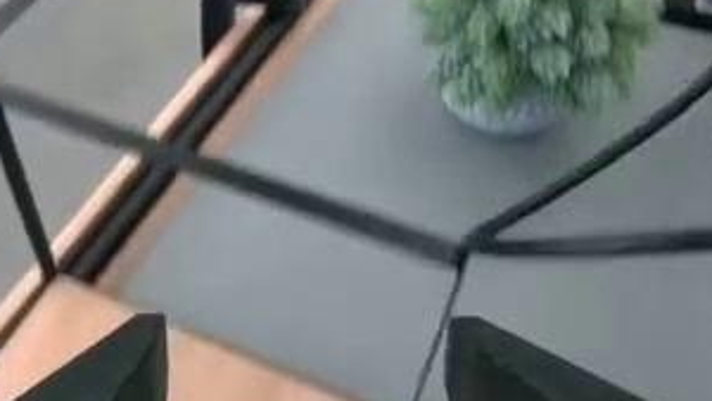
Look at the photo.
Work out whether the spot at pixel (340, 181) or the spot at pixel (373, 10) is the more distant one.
The spot at pixel (373, 10) lies farther out.

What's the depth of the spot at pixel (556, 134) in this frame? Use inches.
I'd estimate 22.0 in.

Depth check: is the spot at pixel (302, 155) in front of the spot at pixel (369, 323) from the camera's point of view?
no

